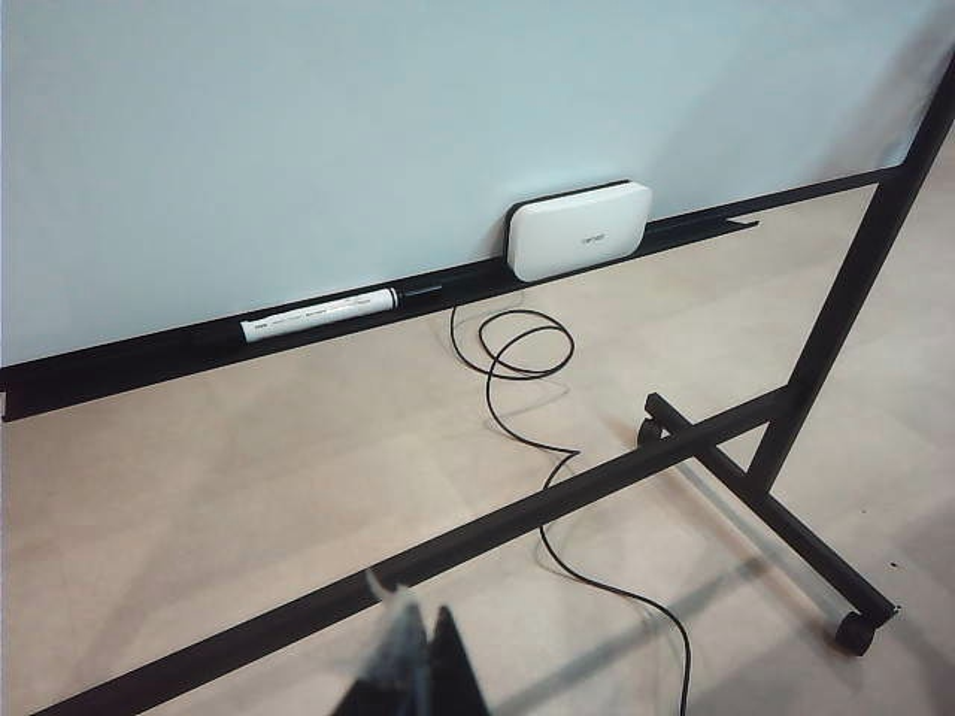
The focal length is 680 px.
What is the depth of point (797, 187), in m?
0.696
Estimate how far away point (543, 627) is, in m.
1.037
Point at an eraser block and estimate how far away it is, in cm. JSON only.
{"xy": [581, 231], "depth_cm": 53.0}
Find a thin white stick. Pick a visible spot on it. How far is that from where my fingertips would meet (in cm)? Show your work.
Where the fingertips would meet: at (424, 631), depth ≈ 9.5 cm
Thin white stick: at (320, 313), depth ≈ 46.6 cm
Ahead = object depth − fingertip depth = 46.6 − 9.5 = 37.1 cm
Right of the fingertips ≈ -10.8 cm
Down from the fingertips ≈ -6.9 cm
Straight-line distance = √(ahead² + right² + down²) = √(37.1² + (-10.8)² + (-6.9)²) = 39.3 cm
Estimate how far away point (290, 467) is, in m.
1.259
